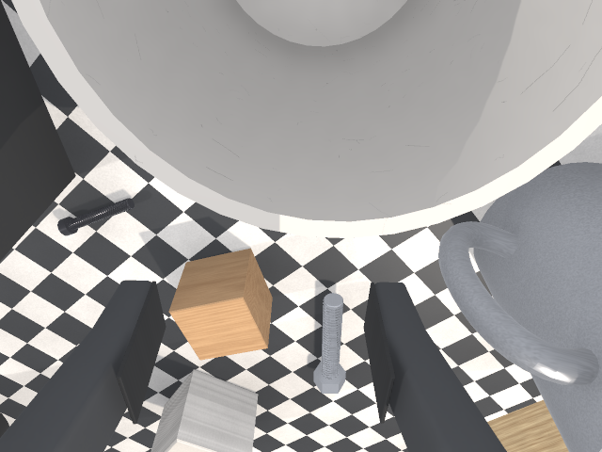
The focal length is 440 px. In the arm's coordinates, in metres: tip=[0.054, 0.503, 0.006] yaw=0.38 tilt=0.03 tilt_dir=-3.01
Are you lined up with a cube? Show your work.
Cube: at (223, 305)
Spot straight below the gripper: (277, 187)
Error right in the picture ≈ -0.020 m
Error up in the picture ≈ -0.037 m
Picture right, in the arm's axes = (cos(yaw), sin(yaw)) = (cos(0.38), sin(0.38)) = (0.929, 0.371)
Picture up, in the arm's axes = (-sin(yaw), cos(yaw)) = (-0.371, 0.929)
Move = error right × picture right + error up × picture up = -0.020 × (0.929, 0.371) + (-0.037) × (-0.371, 0.929) = (-0.005, -0.042) m
New position = tip + move = (0.054, 0.503) + (-0.005, -0.042) = (0.049, 0.461) m
Length of the move = √((-0.005)² + (-0.042)²) = 0.042 m
Lined up (within 0.02 m)? 0.042 ≥ 0.02, so no
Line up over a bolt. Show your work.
Bolt: at (93, 217)
Spot straight below the gripper: (277, 187)
Error right in the picture ≈ -0.079 m
Error up in the picture ≈ -0.014 m
Picture right, in the arm's axes = (cos(yaw), sin(yaw)) = (cos(0.38), sin(0.38)) = (0.929, 0.371)
Picture up, in the arm's axes = (-sin(yaw), cos(yaw)) = (-0.371, 0.929)
Move = error right × picture right + error up × picture up = -0.079 × (0.929, 0.371) + (-0.014) × (-0.371, 0.929) = (-0.068, -0.042) m
New position = tip + move = (0.054, 0.503) + (-0.068, -0.042) = (-0.014, 0.461) m
Length of the move = √((-0.068)² + (-0.042)²) = 0.080 m
Already lined up (within 0.02 m)? 0.080 ≥ 0.02, so no
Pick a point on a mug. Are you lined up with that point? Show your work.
Mug: at (541, 290)
Spot straight below the gripper: (277, 187)
Error right in the picture ≈ 0.092 m
Error up in the picture ≈ -0.007 m
Picture right, in the arm's axes = (cos(yaw), sin(yaw)) = (cos(0.38), sin(0.38)) = (0.929, 0.371)
Picture up, in the arm's axes = (-sin(yaw), cos(yaw)) = (-0.371, 0.929)
Move = error right × picture right + error up × picture up = 0.092 × (0.929, 0.371) + (-0.007) × (-0.371, 0.929) = (0.088, 0.028) m
New position = tip + move = (0.054, 0.503) + (0.088, 0.028) = (0.142, 0.531) m
Length of the move = √(0.088² + 0.028²) = 0.092 m
Lined up (within 0.02 m)? 0.092 ≥ 0.02, so no
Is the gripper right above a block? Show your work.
Block: at (207, 417)
Spot straight below the gripper: (277, 187)
Error right in the picture ≈ -0.037 m
Error up in the picture ≈ -0.131 m
Picture right, in the arm's axes = (cos(yaw), sin(yaw)) = (cos(0.38), sin(0.38)) = (0.929, 0.371)
Picture up, in the arm's axes = (-sin(yaw), cos(yaw)) = (-0.371, 0.929)
Move = error right × picture right + error up × picture up = -0.037 × (0.929, 0.371) + (-0.131) × (-0.371, 0.929) = (0.014, -0.135) m
New position = tip + move = (0.054, 0.503) + (0.014, -0.135) = (0.068, 0.368) m
Length of the move = √(0.014² + (-0.135)²) = 0.136 m
Lined up (within 0.02 m)? 0.136 ≥ 0.02, so no
